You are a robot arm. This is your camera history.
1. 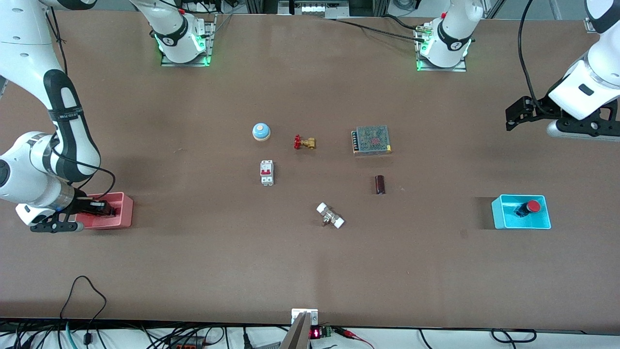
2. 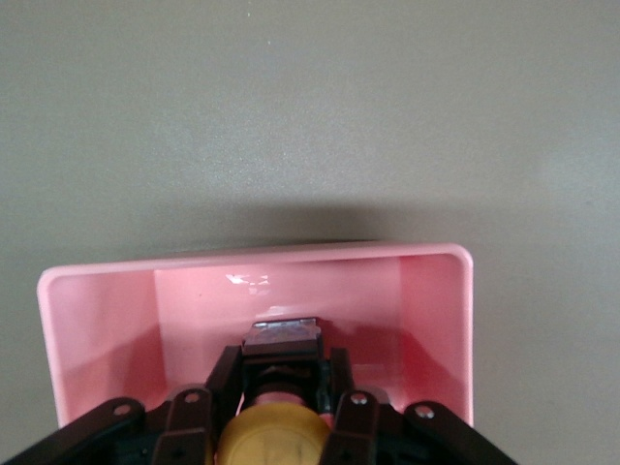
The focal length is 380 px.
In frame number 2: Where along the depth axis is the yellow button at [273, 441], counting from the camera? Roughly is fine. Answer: 11 centimetres
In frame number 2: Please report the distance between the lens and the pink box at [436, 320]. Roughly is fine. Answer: 16 centimetres
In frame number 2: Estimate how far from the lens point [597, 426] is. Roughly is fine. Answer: 21 centimetres
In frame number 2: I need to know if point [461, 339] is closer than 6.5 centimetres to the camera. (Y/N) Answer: N
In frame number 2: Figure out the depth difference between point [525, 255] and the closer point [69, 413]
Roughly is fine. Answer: 7 centimetres
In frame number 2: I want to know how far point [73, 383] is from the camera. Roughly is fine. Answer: 13 centimetres
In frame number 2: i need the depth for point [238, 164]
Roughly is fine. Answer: 19 centimetres
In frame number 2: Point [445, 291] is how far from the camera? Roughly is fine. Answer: 15 centimetres
